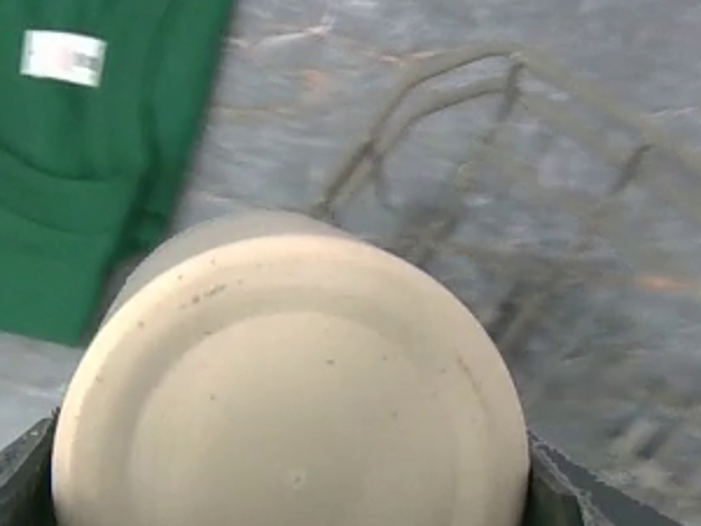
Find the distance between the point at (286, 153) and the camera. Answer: 461 millimeters
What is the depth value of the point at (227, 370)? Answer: 114 millimeters
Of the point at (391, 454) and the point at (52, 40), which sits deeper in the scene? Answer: the point at (52, 40)
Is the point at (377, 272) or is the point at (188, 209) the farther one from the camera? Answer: the point at (188, 209)
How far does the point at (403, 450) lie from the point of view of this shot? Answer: 116 millimeters
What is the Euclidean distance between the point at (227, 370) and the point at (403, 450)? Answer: 25 millimeters
